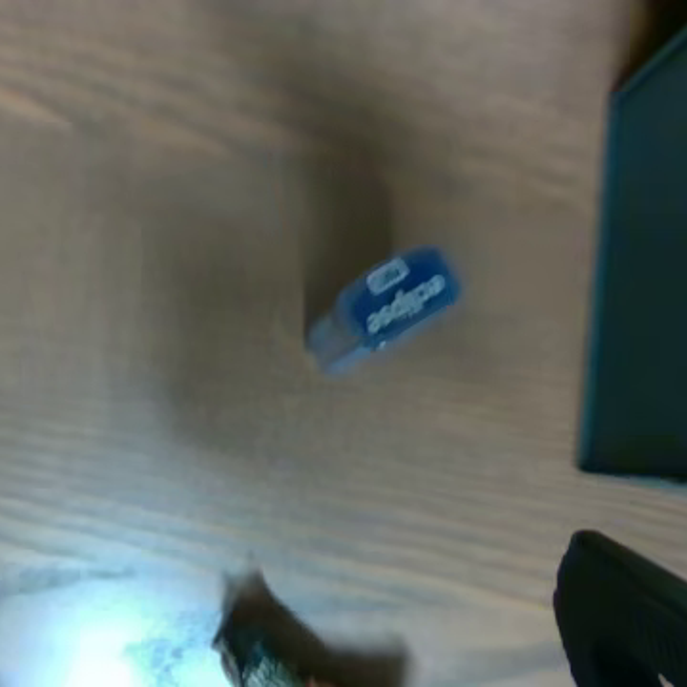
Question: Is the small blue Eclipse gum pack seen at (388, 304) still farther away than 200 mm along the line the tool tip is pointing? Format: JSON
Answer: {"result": false}

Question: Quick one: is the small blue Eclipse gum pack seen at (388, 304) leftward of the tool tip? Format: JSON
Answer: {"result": false}

